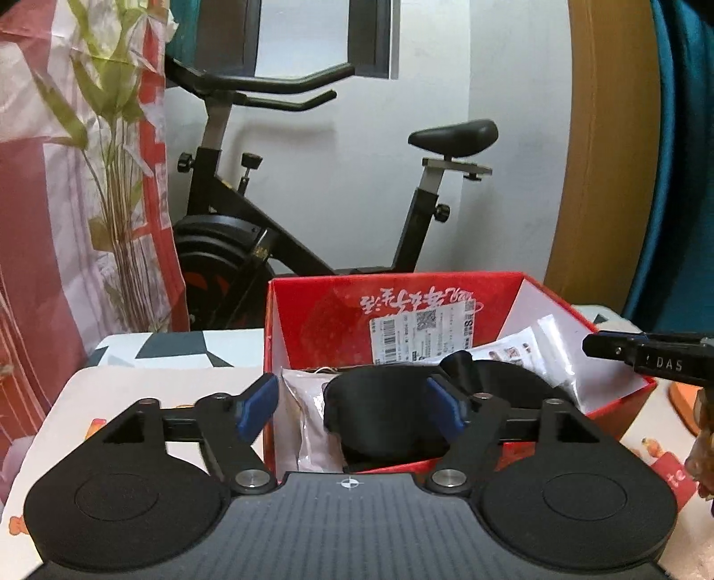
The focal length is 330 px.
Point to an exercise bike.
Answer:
(286, 232)

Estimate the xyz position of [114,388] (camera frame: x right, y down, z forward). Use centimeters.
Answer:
(-29.9, 11.1, 33.4)

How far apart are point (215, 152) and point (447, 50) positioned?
34.26 inches

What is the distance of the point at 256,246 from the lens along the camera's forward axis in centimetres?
83.3

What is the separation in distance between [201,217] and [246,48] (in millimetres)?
734

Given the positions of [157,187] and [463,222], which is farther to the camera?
[463,222]

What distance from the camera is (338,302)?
1.138 ft

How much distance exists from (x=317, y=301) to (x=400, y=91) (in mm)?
966

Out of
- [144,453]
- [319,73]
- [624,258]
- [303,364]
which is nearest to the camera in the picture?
[144,453]

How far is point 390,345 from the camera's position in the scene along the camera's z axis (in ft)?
1.247

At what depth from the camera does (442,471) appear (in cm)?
6.2

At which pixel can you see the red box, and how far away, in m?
(321, 308), 0.346 m

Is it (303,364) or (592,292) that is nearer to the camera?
(303,364)

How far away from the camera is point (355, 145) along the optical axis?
1.033 metres

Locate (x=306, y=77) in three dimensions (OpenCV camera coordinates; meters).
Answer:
(-0.081, -0.412, 0.510)

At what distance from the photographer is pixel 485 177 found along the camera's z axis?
3.207 ft

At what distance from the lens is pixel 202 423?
83 mm

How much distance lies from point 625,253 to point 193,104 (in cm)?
134.7

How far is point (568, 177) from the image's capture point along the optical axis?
1.941 feet
